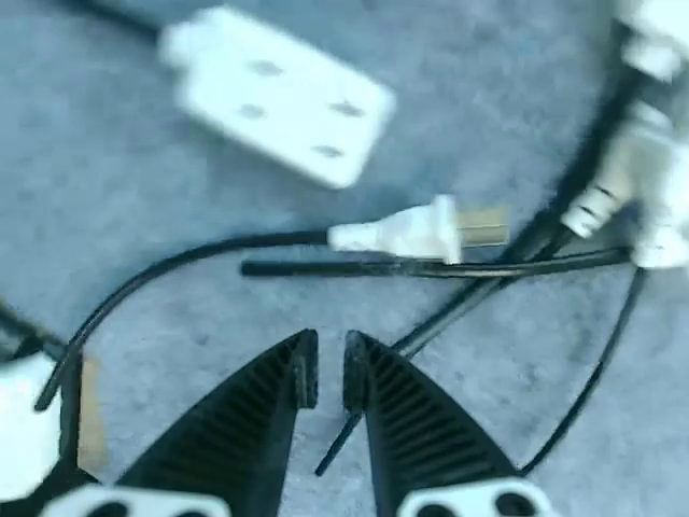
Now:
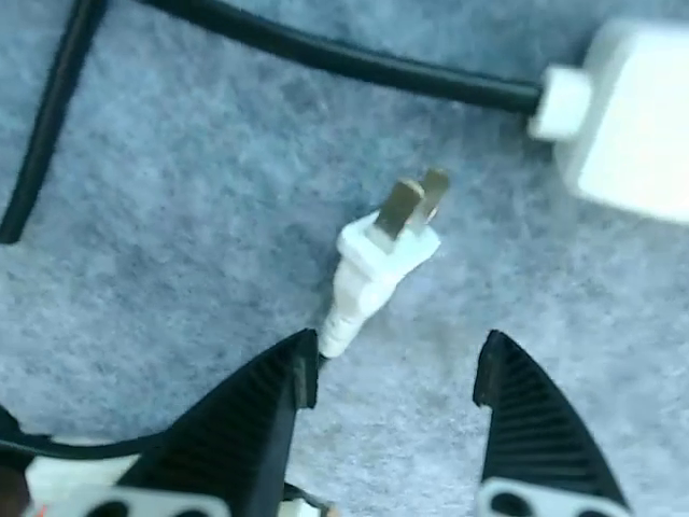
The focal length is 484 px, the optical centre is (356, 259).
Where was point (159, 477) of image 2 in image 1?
on the gripper
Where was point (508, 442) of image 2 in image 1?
on the gripper
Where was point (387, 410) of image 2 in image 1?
out of view
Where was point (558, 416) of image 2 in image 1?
on the gripper
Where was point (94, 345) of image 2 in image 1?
out of view
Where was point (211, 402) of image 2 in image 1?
on the gripper
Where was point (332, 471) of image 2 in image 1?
out of view
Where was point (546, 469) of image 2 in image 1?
on the gripper
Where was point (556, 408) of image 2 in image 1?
on the gripper
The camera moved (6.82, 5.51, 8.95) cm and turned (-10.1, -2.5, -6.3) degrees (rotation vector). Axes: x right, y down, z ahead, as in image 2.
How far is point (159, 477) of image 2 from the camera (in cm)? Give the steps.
Match in image 1: it moves with the camera, so can't triangulate
Depth ≈ 8.1 cm
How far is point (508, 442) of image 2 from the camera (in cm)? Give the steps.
Match in image 1: it moves with the camera, so can't triangulate
Depth ≈ 8.7 cm
